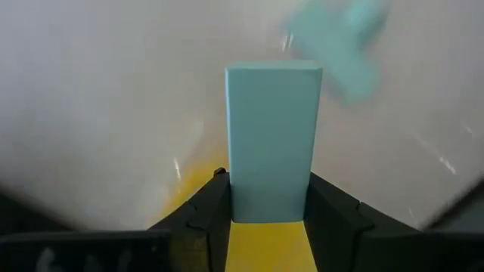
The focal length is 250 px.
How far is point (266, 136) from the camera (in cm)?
8.1
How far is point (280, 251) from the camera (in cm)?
26.5
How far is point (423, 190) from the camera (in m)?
0.261
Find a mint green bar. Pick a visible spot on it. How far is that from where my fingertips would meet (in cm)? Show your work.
Where the fingertips would meet: pixel (266, 181), depth ~ 11.0 cm
Mint green bar: pixel (273, 88), depth ~ 7.4 cm
Ahead = object depth - fingertip depth = 7.4 - 11.0 = -3.6 cm
Right of the fingertips ~ -0.1 cm
Down from the fingertips ~ -3.4 cm
Distance = sqrt(ahead**2 + right**2 + down**2) = sqrt((-3.6)**2 + (-0.1)**2 + (-3.4)**2) = 5.0 cm
